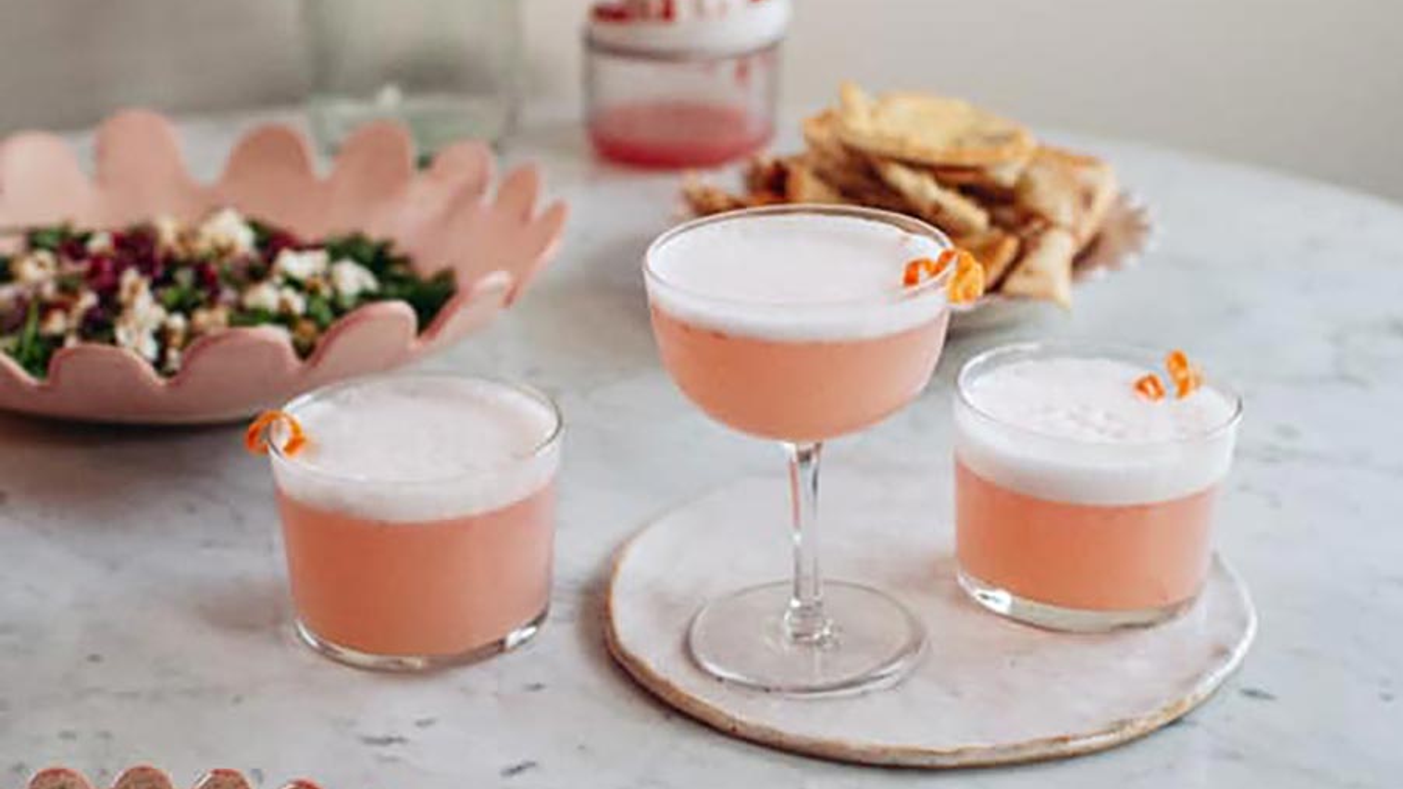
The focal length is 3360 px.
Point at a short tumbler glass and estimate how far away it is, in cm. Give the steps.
Location: (420, 523)
Edges: (361, 665), (478, 378)
Size in the image = sqrt((478 - 361)**2 + (665 - 378)**2) = 310 px
True size ~ 9.6 cm
Depth = focal length * true size / size in the image = 3360 * 9.6 / 310 = 104.1 cm
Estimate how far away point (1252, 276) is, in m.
1.386
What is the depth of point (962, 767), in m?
0.992
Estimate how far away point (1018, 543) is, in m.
1.061
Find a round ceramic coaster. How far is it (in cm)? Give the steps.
Location: (968, 648)
Edges: (613, 585), (1210, 691)
Size in the image = sqrt((1210 - 613)**2 + (691 - 585)**2) = 606 px
True size ~ 18.9 cm
Depth = focal length * true size / size in the image = 3360 * 18.9 / 606 = 104.8 cm
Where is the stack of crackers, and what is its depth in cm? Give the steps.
Location: (943, 182)
Edges: (689, 178), (1105, 215)
Size in the image = sqrt((1105 - 689)**2 + (215 - 178)**2) = 418 px
True size ~ 16.4 cm
Depth = focal length * true size / size in the image = 3360 * 16.4 / 418 = 131.8 cm
